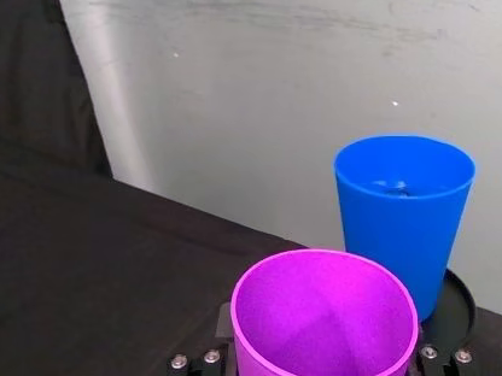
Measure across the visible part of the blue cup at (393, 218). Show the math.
Actual size ≈ 5.4 cm
Edge pixels: (339, 202), (455, 238)
Size in the image = √((455 − 339)² + (238 − 202)²) = 121 px
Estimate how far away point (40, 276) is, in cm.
43.0
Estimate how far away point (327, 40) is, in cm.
66.6
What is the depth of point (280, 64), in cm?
72.7
